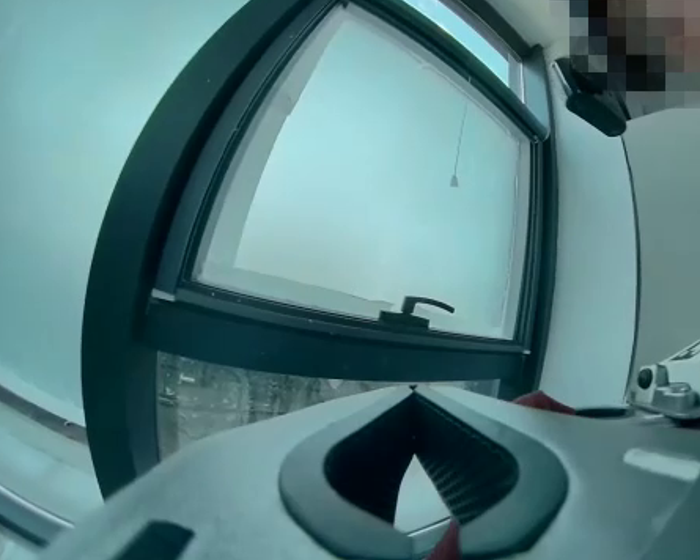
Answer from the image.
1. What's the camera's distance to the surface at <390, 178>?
0.497 metres
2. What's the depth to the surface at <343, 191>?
0.463 metres
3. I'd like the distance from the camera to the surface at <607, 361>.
0.393 metres
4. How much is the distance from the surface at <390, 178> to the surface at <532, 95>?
0.918 metres
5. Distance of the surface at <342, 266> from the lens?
0.466 metres
